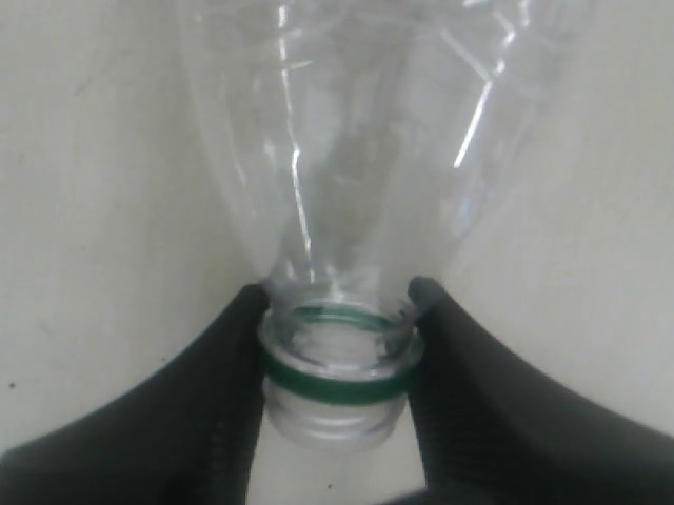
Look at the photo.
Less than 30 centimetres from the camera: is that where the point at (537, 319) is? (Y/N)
Y
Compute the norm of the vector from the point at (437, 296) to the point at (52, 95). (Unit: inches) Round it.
about 4 inches
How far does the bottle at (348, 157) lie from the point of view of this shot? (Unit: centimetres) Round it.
about 12 centimetres
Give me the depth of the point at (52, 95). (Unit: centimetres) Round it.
about 11 centimetres
